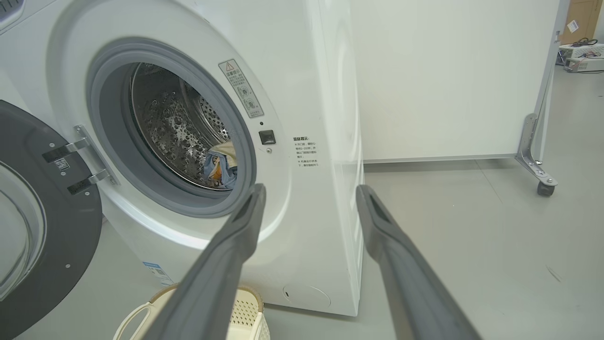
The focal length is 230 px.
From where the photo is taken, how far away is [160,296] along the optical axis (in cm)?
48.5

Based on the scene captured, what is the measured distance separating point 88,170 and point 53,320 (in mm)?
579

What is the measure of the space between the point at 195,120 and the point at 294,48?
566mm

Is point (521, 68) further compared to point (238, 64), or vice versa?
point (521, 68)

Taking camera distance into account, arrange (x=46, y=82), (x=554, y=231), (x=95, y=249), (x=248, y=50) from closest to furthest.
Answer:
(x=248, y=50)
(x=46, y=82)
(x=95, y=249)
(x=554, y=231)

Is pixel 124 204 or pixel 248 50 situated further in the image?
pixel 124 204

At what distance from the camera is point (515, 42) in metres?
0.614

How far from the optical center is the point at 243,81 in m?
0.284

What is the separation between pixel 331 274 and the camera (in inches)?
16.41

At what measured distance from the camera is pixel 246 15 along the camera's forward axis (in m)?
0.232

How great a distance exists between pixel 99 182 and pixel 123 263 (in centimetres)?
48.0

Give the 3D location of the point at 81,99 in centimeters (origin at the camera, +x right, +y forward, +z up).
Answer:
(-35.3, 36.7, 11.2)

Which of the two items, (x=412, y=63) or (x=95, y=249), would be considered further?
(x=412, y=63)

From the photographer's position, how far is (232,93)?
296 mm

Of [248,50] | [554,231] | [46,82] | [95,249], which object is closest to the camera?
[248,50]

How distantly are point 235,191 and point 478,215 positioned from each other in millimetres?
703

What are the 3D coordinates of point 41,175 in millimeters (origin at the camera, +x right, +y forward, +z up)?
(-417, 359, -12)

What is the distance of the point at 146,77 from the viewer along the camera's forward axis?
0.470 m

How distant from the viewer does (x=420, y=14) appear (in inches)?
24.75

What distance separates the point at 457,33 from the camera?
63.3cm

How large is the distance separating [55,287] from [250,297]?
344 millimetres

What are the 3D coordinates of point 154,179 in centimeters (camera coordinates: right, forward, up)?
(-29.3, 46.7, -2.2)

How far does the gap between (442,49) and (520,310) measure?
0.671 m
